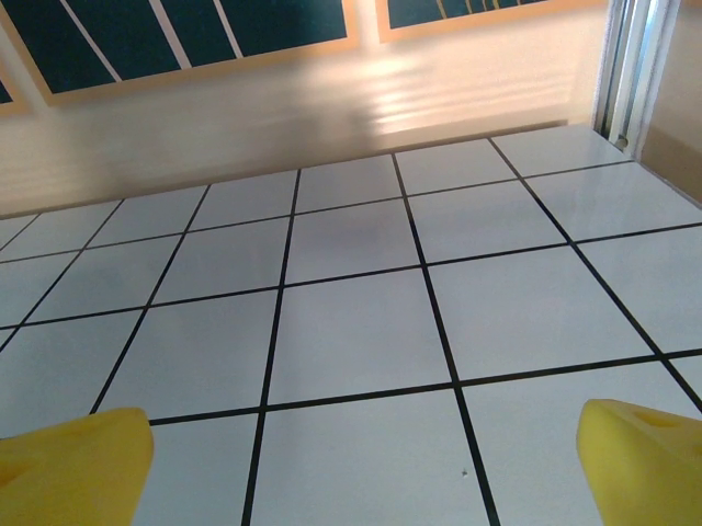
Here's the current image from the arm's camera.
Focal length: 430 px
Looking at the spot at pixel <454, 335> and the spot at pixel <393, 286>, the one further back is the spot at pixel <393, 286>.
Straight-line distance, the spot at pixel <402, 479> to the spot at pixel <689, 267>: 8.4 inches.
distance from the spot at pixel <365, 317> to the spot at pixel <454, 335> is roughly 2.2 inches
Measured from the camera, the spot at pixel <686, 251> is 10.5 inches away.
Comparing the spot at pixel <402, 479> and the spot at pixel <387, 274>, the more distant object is the spot at pixel <387, 274>.
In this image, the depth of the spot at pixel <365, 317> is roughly 10.5 inches.
